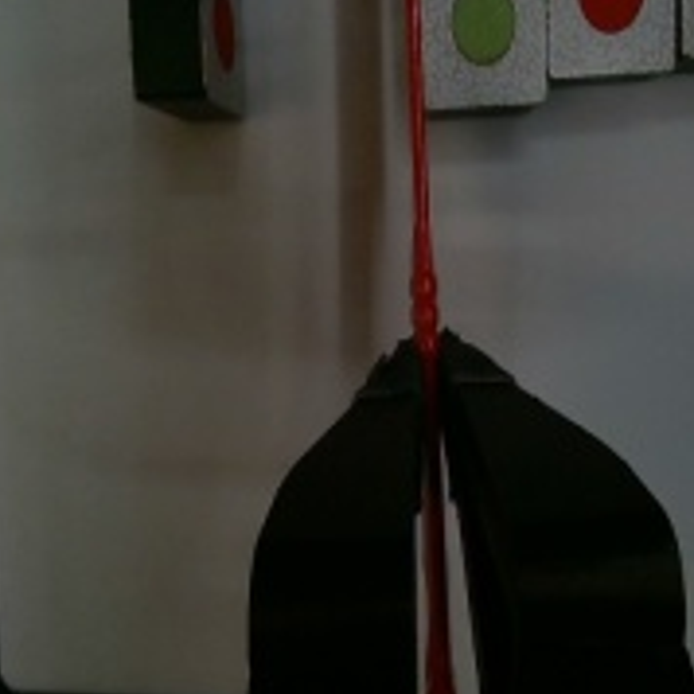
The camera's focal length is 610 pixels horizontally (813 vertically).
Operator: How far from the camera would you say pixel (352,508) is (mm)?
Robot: 81
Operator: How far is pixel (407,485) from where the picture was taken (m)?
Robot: 0.085
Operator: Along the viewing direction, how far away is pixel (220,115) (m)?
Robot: 0.198
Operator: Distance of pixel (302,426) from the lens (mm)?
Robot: 222
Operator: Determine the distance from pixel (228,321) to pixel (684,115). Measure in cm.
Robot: 16.5
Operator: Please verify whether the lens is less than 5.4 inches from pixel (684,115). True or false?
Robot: false
